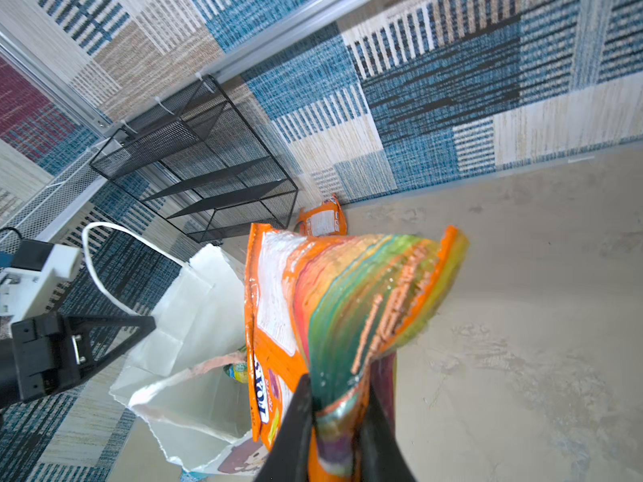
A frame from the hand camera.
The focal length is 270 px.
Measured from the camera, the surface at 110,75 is 0.60 metres away.
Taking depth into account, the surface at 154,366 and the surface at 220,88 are 0.45 metres apart.
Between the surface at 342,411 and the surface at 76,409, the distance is 0.84 metres.
